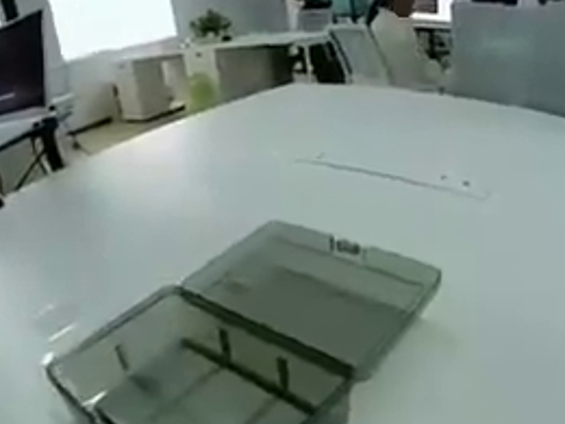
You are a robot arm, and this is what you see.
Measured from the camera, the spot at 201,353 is 32.5 centimeters away.
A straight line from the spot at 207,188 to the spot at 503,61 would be 94.4 centimeters long.
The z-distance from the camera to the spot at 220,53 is 393.7 centimeters.
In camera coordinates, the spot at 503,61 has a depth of 111.3 centimeters.
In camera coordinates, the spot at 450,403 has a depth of 26.5 centimeters.
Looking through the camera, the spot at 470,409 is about 25.8 centimeters away.
